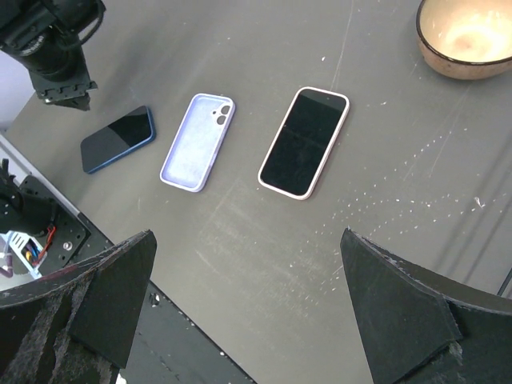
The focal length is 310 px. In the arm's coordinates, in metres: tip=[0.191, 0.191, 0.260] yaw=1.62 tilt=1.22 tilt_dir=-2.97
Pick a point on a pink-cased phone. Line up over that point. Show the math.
Pink-cased phone: pixel (304, 144)
Spot straight below the gripper: (315, 276)
Gap right in the picture ≈ -0.003 m
Gap up in the picture ≈ 0.167 m
Picture right, in the arm's axes = (cos(yaw), sin(yaw)) = (cos(1.62), sin(1.62)) = (-0.049, 0.999)
Picture up, in the arm's axes = (-sin(yaw), cos(yaw)) = (-0.999, -0.049)
Move = gap right · picture right + gap up · picture up = -0.003 · (-0.049, 0.999) + 0.167 · (-0.999, -0.049) = (-0.167, -0.011) m
New position = tip + move = (0.191, 0.191) + (-0.167, -0.011) = (0.024, 0.180) m
Length of the move = √((-0.167)² + (-0.011)²) = 0.167 m
Lined up before the move (within 0.02 m)? 0.167 ≥ 0.02, so no
